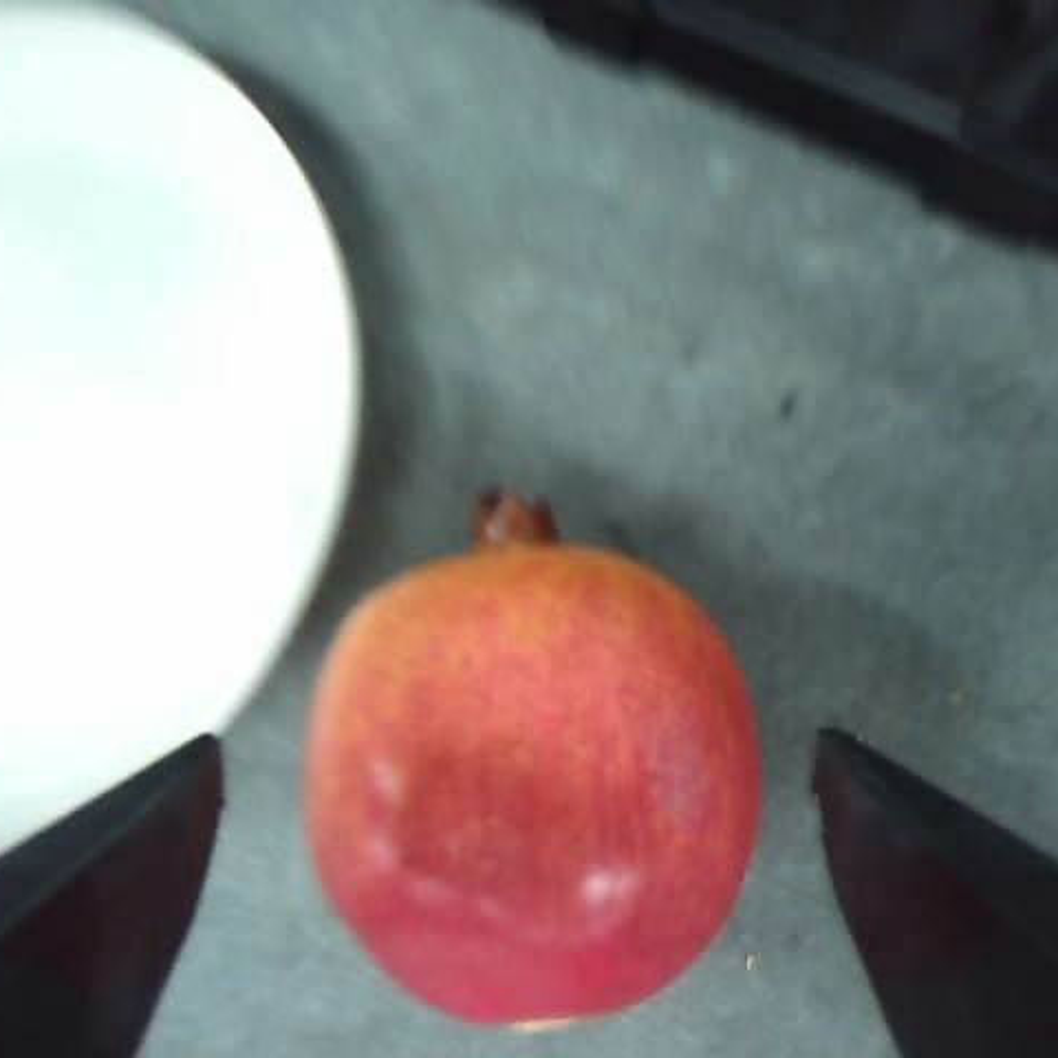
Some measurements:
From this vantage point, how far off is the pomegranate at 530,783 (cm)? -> Around 13.8 centimeters.
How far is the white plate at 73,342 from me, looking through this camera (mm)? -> Looks like 245 millimeters.
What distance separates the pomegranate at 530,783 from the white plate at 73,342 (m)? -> It comes to 0.173 meters.
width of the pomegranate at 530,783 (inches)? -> Probably around 2.9 inches.
